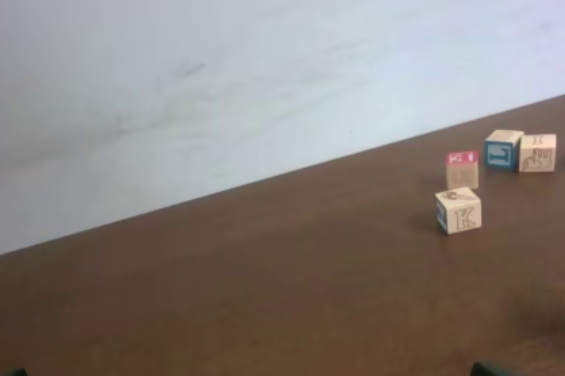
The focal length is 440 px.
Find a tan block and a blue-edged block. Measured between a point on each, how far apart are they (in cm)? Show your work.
Tan block: pixel (538, 150), depth ~ 43.9 cm
Blue-edged block: pixel (499, 150), depth ~ 47.2 cm
Gap in the image plane ~ 2.3 cm
Depth gap = 47.2 - 43.9 = 3.3 cm
Total distance = sqrt(gap in the image plane**2 + depth gap**2) = sqrt(2.3**2 + 3.3**2) = 4.0 cm
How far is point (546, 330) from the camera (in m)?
0.290
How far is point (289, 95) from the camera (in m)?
0.573
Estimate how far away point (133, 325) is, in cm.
42.1
